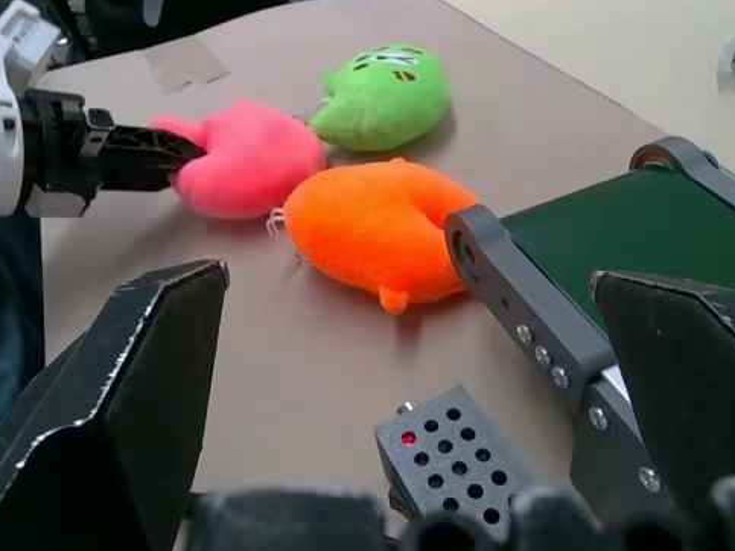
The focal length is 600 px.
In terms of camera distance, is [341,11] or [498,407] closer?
[498,407]

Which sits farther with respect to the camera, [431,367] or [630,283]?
[431,367]

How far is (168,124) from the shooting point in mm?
371

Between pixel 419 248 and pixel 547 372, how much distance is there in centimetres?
9.7

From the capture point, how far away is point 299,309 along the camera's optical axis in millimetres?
328

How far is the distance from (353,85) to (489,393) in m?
0.23

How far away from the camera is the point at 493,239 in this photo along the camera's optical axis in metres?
0.25

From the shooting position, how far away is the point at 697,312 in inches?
2.90

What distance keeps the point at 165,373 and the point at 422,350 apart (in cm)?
23.1

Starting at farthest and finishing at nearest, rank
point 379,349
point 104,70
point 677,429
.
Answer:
point 104,70 > point 379,349 > point 677,429

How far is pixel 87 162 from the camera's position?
1.058 feet

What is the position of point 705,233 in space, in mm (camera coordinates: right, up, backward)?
(137, 17, -241)

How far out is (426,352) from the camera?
294mm

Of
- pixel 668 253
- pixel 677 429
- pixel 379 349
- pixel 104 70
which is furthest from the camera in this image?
pixel 104 70

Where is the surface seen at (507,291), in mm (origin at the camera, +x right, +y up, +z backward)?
(54, -6, -232)

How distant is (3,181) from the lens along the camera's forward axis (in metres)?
0.30

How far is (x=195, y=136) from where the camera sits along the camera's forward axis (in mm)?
370

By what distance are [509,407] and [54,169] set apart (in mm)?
259

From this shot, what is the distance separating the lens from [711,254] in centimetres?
23.1

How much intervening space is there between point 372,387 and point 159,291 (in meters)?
0.22

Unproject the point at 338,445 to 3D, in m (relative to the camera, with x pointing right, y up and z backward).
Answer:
(-0.013, -0.074, -0.264)

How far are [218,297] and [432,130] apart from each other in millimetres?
364

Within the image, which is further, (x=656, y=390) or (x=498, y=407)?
(x=498, y=407)
